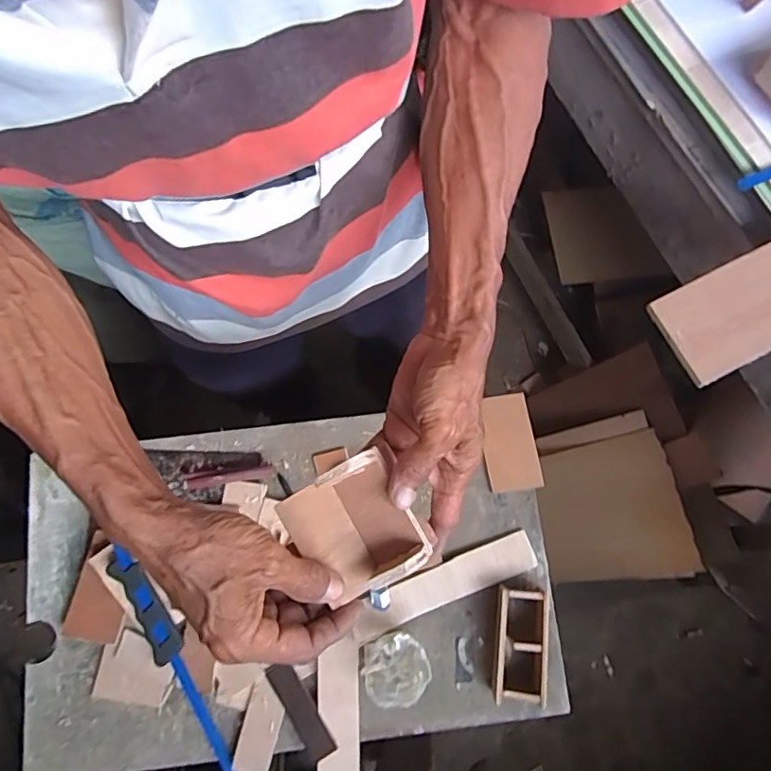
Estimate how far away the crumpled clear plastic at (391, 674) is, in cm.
56.3
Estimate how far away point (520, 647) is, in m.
0.557
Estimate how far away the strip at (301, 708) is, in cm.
56.6
